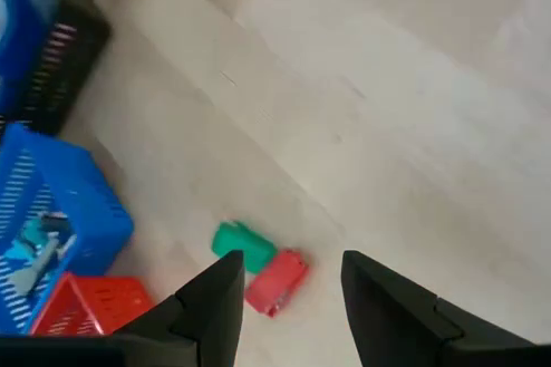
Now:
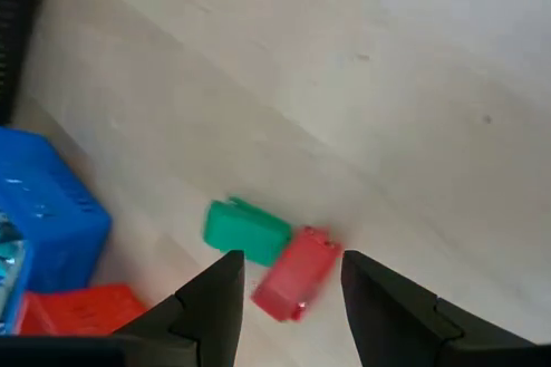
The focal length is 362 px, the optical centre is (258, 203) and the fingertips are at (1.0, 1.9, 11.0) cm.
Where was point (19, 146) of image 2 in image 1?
[69, 157]
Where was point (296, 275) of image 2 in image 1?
[275, 281]
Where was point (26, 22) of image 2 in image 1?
[89, 62]
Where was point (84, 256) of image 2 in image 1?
[108, 250]
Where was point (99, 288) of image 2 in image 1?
[116, 278]
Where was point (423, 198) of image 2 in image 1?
[369, 238]
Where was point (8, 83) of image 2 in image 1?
[63, 104]
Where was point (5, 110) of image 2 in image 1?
[56, 125]
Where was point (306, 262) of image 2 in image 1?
[284, 274]
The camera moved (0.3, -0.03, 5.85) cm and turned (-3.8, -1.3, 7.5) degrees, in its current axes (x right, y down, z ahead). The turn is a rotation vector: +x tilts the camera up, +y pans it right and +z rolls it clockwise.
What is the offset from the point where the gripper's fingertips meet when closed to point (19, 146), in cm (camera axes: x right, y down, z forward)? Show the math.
Match in image 1: (69, 157)
Lens distortion: small
With the camera's turn undone = (69, 157) rotated by (3.8, 1.3, -7.5) degrees = (72, 158)
Shift in x = 72 - 19 = 53 px
Pixels from centre = 72 - 258 = -186 px
Depth = (focal length * move right - pixels from centre * move ahead) / shift = (362 * 0.3 - (-186) * 5.85) / 53 = (108.6 - (-1088.1)) / 53 = 1196.7 / 53 = 22.6 cm
Right of the camera ≈ -15.1 cm
Down from the camera ≈ -3.6 cm
From the fingertips = (right, down, depth) - fingertips = (-15.1, -3.6, 22.6) - (1.0, 1.9, 11.0) = (-16.1, -5.5, 11.6) cm
Is that point where the fingertips would close? no
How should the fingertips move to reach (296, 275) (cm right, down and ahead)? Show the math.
Match in image 1: (275, 281)
Lens distortion: small
With the camera's turn undone = (275, 281) rotated by (3.8, 1.3, -7.5) degrees = (291, 253)
Shift in y = 253 - 275 = -22 px
Pixels from centre = 253 - 203 = 50 px
Depth = (focal length * move down - pixels from centre * move ahead) / shift = (362 * (-0.03) - 50 * 5.85) / (-22) = (-10.86 - 292.5) / (-22) = -303.36 / (-22) = 13.8 cm
Right of the camera = (x - centre x) * depth / focal length = (296 - 258) * 13.8 / 362 = 1.4 cm
Down from the camera = (y - centre y) * depth / focal length = (275 - 203) * 13.8 / 362 = 2.7 cm
From the fingertips = (right, down, depth) - fingertips = (1.4, 2.7, 13.8) - (1.0, 1.9, 11.0) = (0.4, 0.8, 2.8) cm
Is that point where the fingertips would close? no
